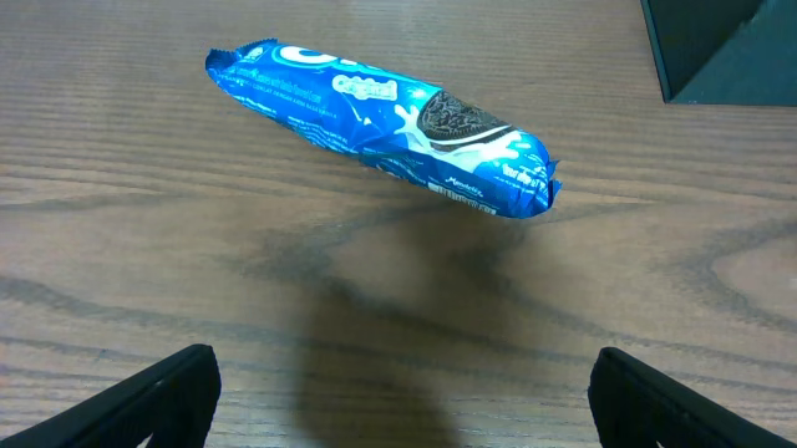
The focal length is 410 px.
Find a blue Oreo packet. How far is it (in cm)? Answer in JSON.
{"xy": [369, 112], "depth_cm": 19.4}
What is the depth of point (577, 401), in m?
0.182
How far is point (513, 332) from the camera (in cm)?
19.3
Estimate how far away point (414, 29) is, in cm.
26.1
